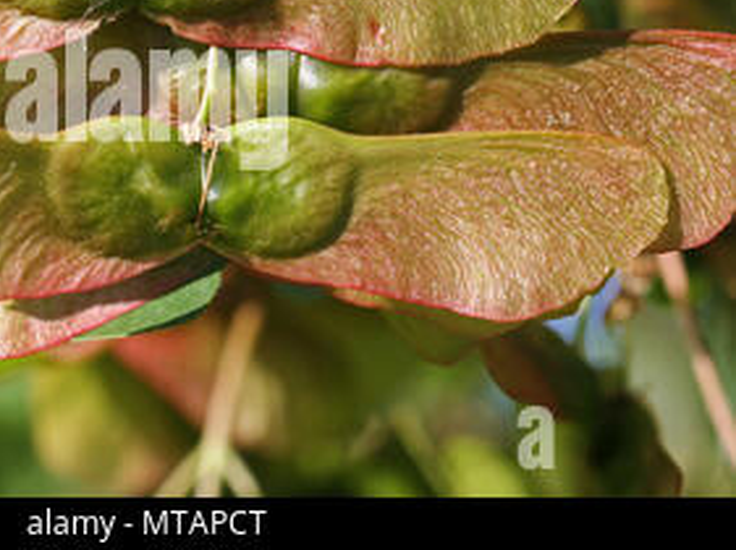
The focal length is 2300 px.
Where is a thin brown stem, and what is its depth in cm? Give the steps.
Location: (226, 399)
Endpoints: (202, 496), (250, 302)
Span in the image = sqrt((250 - 202)**2 + (496 - 302)**2) = 200 px
Physical span ~ 1.4 cm
Depth = focal length * physical span / span in the image = 2300 * 1.4 / 200 = 16.1 cm
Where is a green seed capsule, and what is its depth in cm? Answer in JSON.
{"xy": [127, 189], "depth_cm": 11.6}
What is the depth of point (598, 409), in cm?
14.5
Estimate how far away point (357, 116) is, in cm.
11.9
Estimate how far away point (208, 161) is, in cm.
11.7
